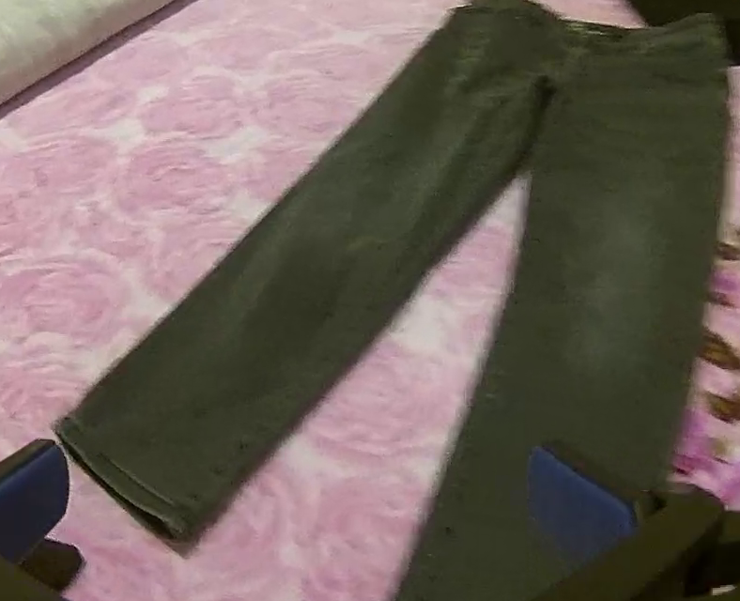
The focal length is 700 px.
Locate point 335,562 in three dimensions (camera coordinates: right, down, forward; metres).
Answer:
(-0.021, 0.178, 0.449)

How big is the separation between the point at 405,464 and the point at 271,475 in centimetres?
9.7

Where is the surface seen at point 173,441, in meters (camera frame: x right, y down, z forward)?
(-0.144, 0.105, 0.492)

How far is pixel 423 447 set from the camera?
51.0 cm

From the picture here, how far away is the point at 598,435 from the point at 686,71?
1.499 ft

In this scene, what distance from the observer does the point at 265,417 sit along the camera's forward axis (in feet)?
1.69

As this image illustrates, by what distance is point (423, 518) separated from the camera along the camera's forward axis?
46.8 cm

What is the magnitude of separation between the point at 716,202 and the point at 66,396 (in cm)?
61.6

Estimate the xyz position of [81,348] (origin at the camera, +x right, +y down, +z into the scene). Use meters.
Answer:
(-0.236, 0.041, 0.536)

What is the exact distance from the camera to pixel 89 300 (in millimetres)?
572

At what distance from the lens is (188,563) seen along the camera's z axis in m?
0.44

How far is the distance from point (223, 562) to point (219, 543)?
0.01 meters

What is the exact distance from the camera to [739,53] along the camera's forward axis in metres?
0.76

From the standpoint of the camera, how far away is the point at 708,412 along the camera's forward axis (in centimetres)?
51.5

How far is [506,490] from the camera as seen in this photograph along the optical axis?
1.580ft

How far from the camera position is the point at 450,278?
0.62 meters

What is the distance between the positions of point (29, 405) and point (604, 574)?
0.51 metres
